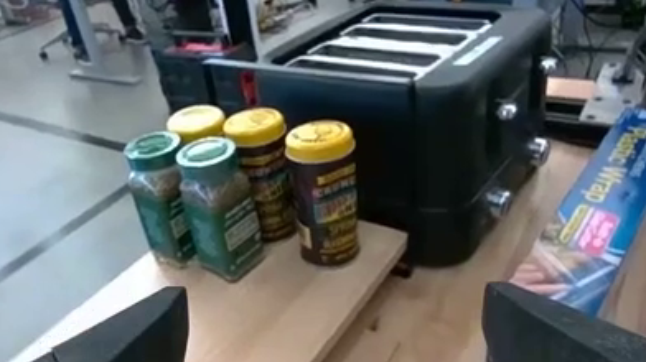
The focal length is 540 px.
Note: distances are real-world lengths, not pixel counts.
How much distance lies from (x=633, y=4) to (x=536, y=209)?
345.0 centimetres

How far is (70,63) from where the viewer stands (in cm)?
421.2

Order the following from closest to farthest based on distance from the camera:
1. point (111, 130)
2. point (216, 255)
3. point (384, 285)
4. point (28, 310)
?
1. point (216, 255)
2. point (384, 285)
3. point (28, 310)
4. point (111, 130)

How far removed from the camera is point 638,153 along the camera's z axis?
51.1cm

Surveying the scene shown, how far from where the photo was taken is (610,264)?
0.39 m

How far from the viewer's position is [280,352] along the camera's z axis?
358 millimetres

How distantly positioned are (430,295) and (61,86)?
3931mm

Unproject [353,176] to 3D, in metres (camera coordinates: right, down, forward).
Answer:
(0.022, -0.003, 0.405)

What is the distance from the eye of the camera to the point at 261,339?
37.0cm

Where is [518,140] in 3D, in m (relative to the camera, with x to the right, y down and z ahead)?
(0.183, -0.037, 0.523)

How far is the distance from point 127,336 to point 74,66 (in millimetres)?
4531

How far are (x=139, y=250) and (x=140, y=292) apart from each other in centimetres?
162.6

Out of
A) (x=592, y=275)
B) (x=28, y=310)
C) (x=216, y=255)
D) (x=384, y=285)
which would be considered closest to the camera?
(x=592, y=275)

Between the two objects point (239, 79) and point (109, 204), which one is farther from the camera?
point (109, 204)

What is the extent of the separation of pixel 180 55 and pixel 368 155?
2450mm

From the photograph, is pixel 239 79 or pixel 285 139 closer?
pixel 285 139

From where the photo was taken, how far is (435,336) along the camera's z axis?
419 millimetres

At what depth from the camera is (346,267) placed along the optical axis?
0.43 meters

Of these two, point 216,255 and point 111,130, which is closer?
point 216,255

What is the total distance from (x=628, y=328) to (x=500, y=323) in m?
0.38

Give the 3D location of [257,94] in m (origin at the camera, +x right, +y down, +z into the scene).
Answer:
(-0.061, -0.079, 0.497)

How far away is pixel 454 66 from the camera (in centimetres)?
44.5

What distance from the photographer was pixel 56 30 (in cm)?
510.2
